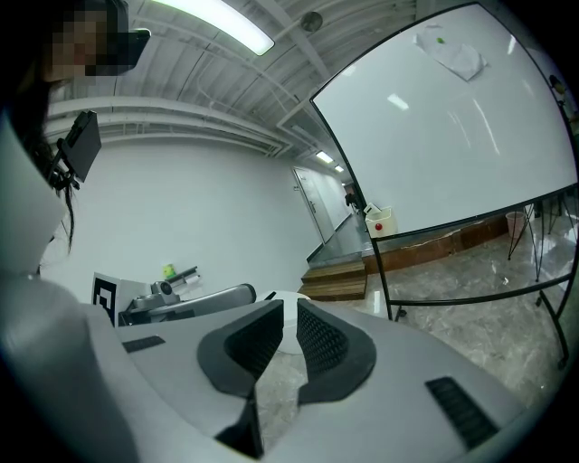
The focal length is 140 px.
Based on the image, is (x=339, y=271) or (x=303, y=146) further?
(x=303, y=146)

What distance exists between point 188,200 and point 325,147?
11.716 ft

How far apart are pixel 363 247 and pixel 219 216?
2.15 meters

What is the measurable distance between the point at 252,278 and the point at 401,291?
67.30 inches

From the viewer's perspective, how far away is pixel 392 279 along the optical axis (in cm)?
143.7

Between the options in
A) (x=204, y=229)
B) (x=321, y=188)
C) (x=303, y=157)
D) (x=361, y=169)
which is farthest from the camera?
(x=321, y=188)

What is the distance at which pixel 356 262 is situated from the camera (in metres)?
1.89

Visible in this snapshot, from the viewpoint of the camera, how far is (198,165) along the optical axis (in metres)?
1.39

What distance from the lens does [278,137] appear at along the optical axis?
2.08 m

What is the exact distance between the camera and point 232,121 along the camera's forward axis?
4.377ft

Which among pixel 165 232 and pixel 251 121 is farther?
pixel 251 121

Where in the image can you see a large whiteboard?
[452, 136]

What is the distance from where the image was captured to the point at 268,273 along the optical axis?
1.75 m

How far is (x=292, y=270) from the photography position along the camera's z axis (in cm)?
211.2

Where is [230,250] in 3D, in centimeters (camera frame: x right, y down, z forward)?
(-68.0, 20.7, 144.4)

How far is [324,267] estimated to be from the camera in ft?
7.36

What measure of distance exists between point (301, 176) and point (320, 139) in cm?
108.0

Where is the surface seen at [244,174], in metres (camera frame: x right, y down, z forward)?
(-0.710, -0.881, 1.941)
